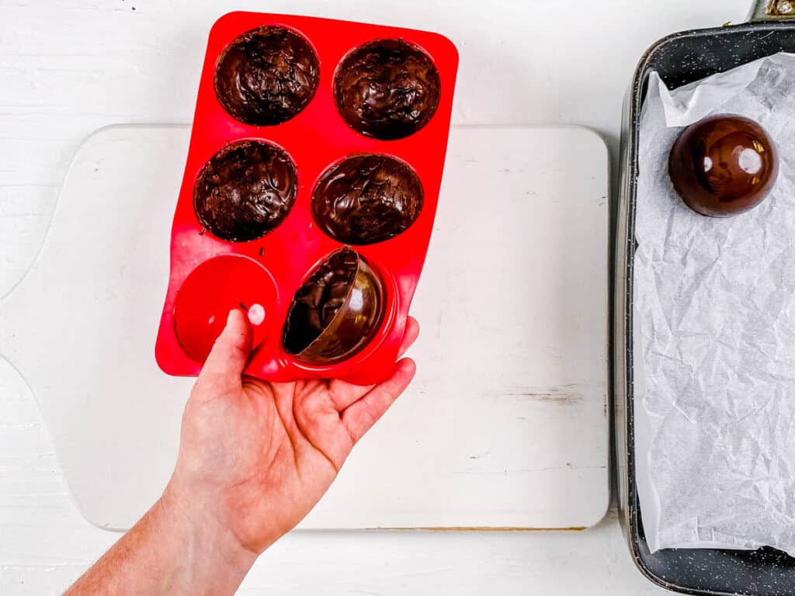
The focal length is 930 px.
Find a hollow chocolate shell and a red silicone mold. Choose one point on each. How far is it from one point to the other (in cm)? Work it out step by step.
Hollow chocolate shell: pixel (335, 310), depth: about 58.6 cm
Red silicone mold: pixel (298, 234), depth: about 61.2 cm
Difference in the image plane: about 5.6 cm
Depth difference = 61.2 - 58.6 = 2.6 cm
Distance = sqrt(difference in the image plane^2 + depth difference^2) = sqrt(5.6^2 + 2.6^2) = 6.2 cm
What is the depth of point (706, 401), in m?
0.612
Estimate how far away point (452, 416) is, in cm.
65.6
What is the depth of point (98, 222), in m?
0.681
